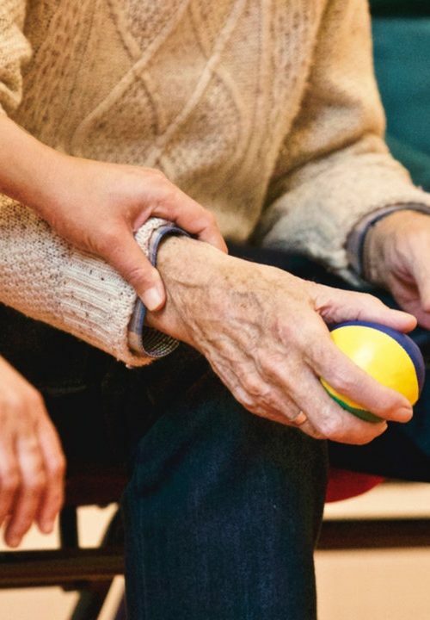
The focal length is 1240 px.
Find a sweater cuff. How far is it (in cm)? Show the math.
Pixel: (111, 304)
Opposite edges: (116, 357), (138, 230)
Apparent size = sqrt((138 - 116)**2 + (357 - 230)**2) = 129 px
True size ~ 8.8 cm
Distance from the camera = focal length * true size / apparent size = 1240 * 8.8 / 129 = 84.6 cm
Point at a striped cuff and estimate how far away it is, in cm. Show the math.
Pixel: (137, 322)
Opposite edges: (145, 355), (162, 226)
Apparent size = sqrt((162 - 145)**2 + (355 - 226)**2) = 130 px
True size ~ 8.8 cm
Distance from the camera = focal length * true size / apparent size = 1240 * 8.8 / 130 = 83.9 cm
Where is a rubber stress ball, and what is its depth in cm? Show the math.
Pixel: (379, 361)
Opposite edges: (332, 327), (420, 391)
Apparent size = sqrt((420 - 332)**2 + (391 - 327)**2) = 109 px
True size ~ 6.6 cm
Distance from the camera = focal length * true size / apparent size = 1240 * 6.6 / 109 = 75.1 cm
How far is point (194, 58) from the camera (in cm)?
99.4
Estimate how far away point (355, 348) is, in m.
0.743
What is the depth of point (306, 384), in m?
0.745
